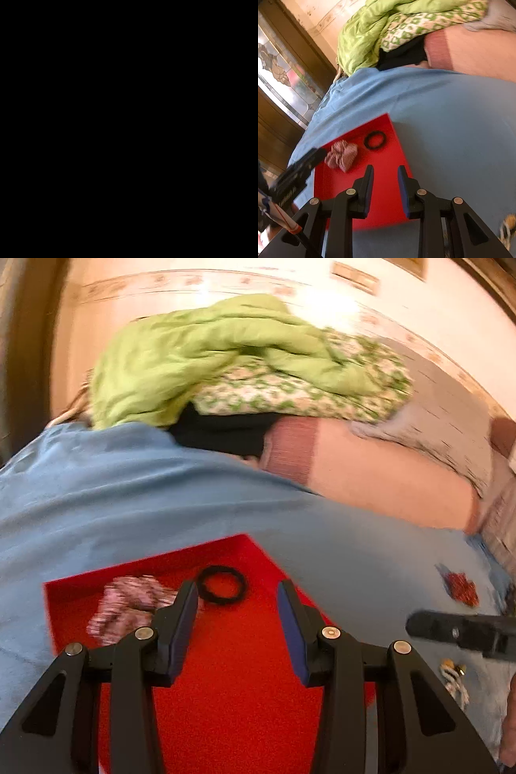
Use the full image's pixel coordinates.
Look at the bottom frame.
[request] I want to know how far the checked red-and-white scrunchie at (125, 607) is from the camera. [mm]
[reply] 167mm
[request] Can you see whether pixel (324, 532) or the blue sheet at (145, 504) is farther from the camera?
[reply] Pixel (324, 532)
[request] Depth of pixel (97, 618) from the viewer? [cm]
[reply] 14.7cm
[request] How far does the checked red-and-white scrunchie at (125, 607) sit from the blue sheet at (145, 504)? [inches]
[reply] 7.6in
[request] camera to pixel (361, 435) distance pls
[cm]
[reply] 54.7cm
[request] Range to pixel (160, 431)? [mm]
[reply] 480mm
